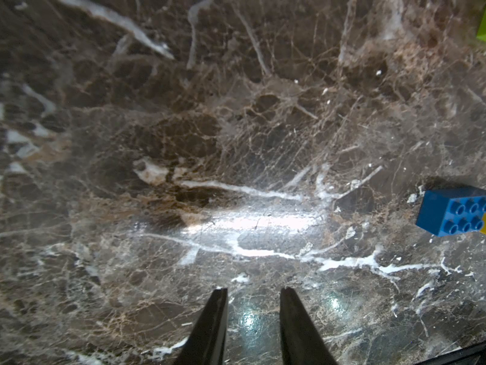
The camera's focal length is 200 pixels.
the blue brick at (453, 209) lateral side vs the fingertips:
right
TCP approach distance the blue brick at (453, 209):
2.8 inches
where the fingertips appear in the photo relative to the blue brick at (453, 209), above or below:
below
